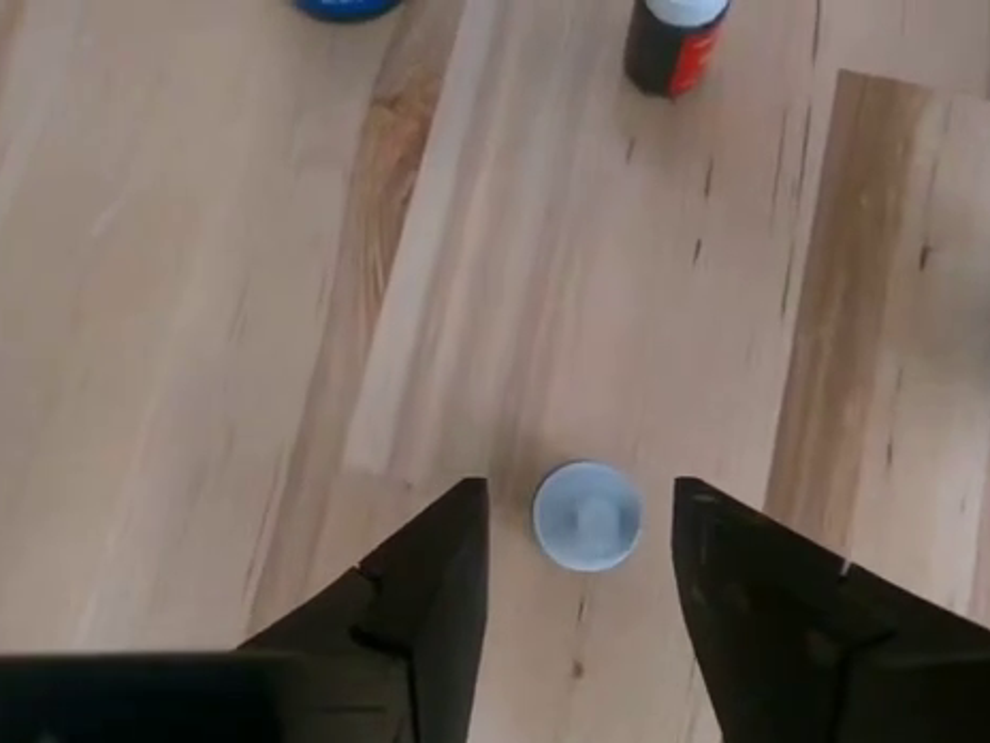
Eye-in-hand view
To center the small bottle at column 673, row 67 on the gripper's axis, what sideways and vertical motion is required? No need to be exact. right 2 centimetres, then up 7 centimetres
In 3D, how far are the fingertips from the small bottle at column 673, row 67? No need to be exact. 10 centimetres
